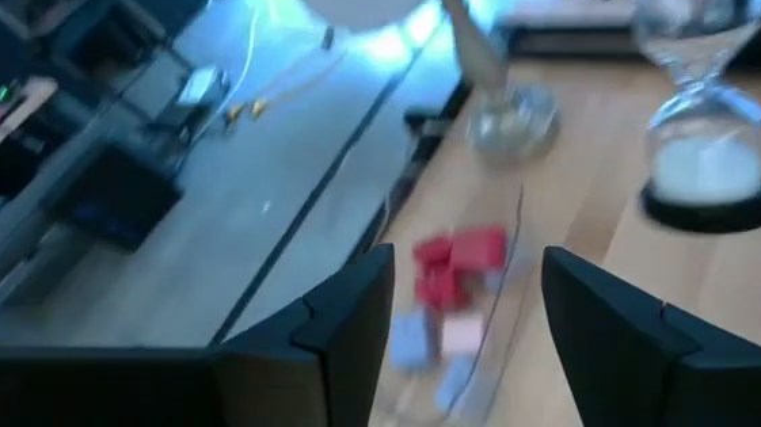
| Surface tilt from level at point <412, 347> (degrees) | 1 |
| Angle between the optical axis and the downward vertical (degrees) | 45 |
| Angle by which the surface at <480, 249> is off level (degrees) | 2 |
